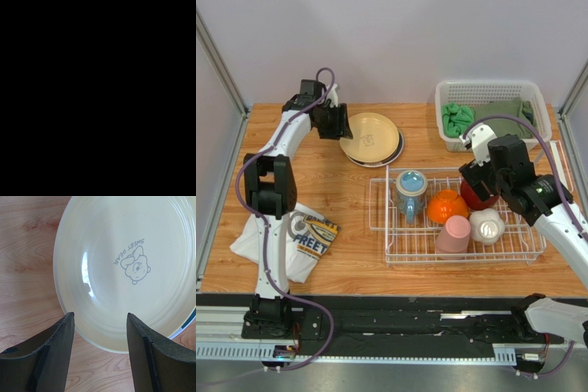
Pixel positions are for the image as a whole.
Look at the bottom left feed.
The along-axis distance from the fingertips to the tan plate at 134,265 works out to 8.2 cm.
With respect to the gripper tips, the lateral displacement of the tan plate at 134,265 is 4.0 cm to the right.
